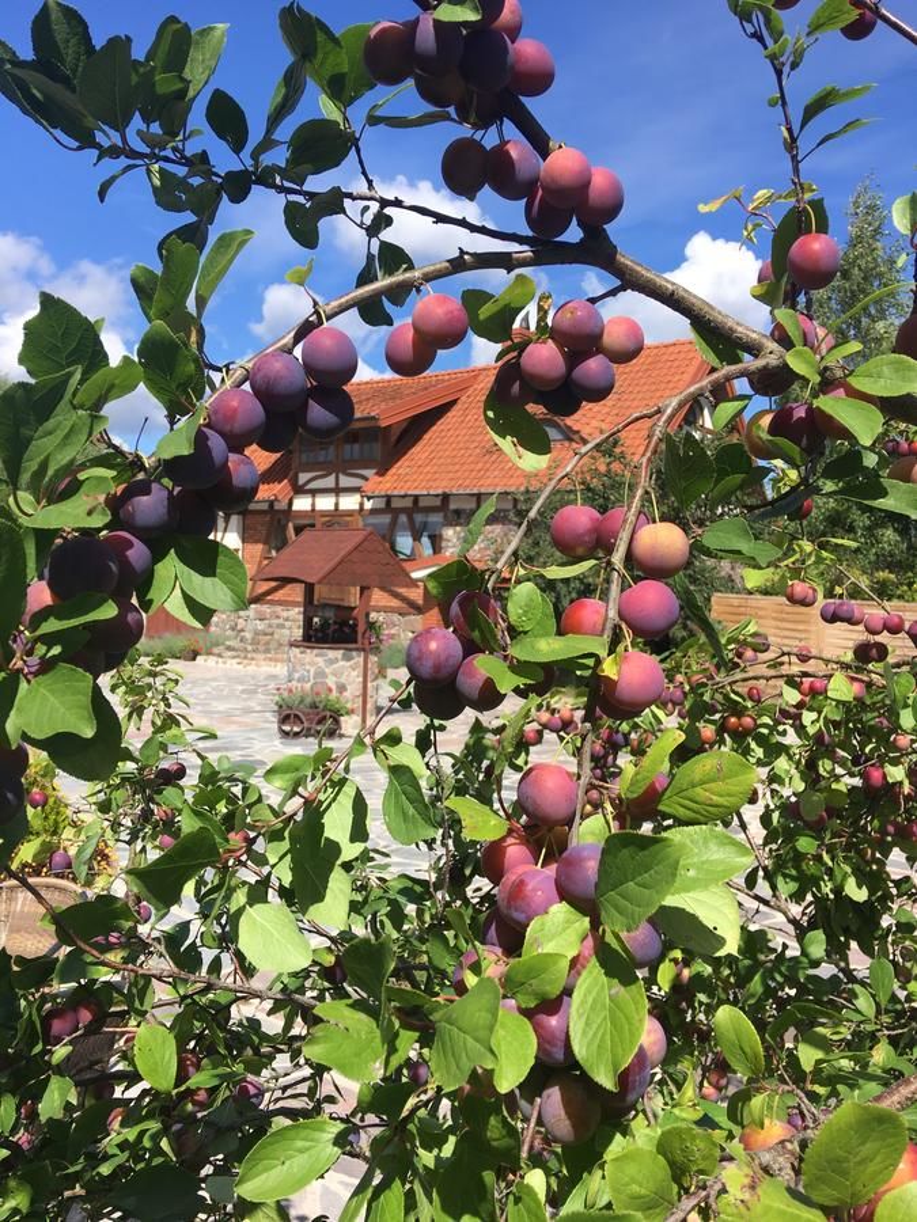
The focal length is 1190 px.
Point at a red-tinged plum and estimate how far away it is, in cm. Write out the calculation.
Pixel: (569, 1109)
Edges: (564, 1074), (575, 1145)
Size in pixels = √((575 − 564)² + (1145 − 1074)²) = 72 px
Actual size ≈ 3.2 cm
Distance = focal length × actual size ÷ size in pixels = 1190 × 3.2 ÷ 72 = 52.9 cm
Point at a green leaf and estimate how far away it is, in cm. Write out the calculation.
Pixel: (607, 1016)
Edges: (602, 1085), (612, 949)
Size in pixels = √((612 − 602)² + (1085 − 949)²) = 136 px
Actual size ≈ 5.7 cm
Distance = focal length × actual size ÷ size in pixels = 1190 × 5.7 ÷ 136 = 49.9 cm
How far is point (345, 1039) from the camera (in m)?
0.550
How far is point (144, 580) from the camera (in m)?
0.600
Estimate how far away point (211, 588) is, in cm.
61.3
